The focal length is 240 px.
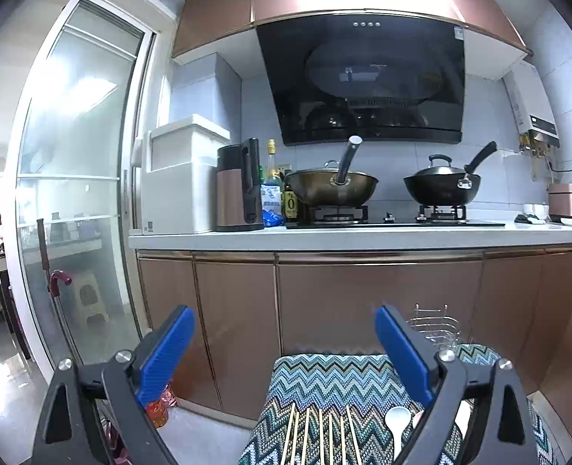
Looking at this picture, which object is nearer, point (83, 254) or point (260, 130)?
point (83, 254)

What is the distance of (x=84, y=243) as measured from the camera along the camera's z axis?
69.0 centimetres

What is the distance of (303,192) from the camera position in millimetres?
790

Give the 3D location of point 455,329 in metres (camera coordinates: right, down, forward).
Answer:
(0.481, 0.270, 0.502)

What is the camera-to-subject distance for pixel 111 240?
2.728 ft

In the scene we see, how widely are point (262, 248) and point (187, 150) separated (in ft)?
1.26

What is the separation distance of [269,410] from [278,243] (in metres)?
0.39

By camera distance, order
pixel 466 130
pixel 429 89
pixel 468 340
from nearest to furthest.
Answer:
pixel 468 340 < pixel 429 89 < pixel 466 130

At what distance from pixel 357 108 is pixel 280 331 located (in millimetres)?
939

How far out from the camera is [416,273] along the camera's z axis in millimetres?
516

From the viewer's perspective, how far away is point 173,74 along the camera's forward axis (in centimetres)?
90.9

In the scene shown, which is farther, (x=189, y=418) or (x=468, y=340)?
(x=189, y=418)

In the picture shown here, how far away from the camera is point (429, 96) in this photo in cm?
66.1

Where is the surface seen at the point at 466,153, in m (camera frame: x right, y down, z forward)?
(0.938, -0.418, 0.914)

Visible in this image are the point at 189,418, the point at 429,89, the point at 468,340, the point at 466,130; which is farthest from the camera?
the point at 466,130

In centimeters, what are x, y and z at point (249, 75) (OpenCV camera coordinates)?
(-20.7, -90.1, 113.0)

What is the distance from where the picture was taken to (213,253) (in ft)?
2.13

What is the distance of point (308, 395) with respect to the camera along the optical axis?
43.0 centimetres

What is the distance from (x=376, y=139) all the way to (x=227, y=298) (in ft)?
3.05

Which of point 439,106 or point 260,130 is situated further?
point 260,130

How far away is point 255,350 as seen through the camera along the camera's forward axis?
654mm

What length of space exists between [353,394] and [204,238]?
21.92 inches

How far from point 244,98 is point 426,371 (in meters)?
1.41
